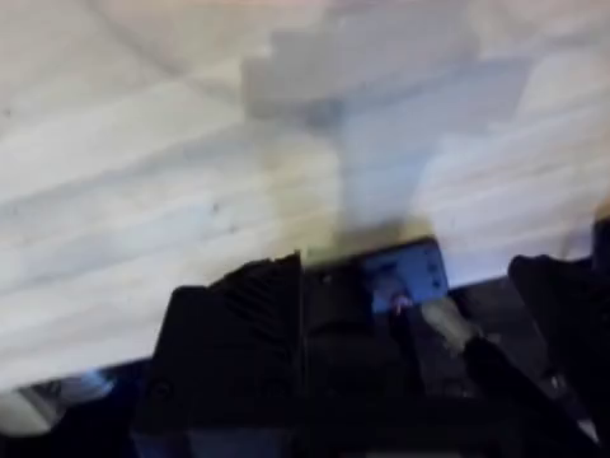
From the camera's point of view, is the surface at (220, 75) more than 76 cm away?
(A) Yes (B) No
B
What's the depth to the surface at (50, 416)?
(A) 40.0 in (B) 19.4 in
A
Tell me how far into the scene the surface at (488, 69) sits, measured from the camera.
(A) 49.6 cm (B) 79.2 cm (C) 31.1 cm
C
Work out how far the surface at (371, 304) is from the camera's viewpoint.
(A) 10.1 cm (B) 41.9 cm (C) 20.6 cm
B
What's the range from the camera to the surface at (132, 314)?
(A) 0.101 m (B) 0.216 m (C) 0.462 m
C
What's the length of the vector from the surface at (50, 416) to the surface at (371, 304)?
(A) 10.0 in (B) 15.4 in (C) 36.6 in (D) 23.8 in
C
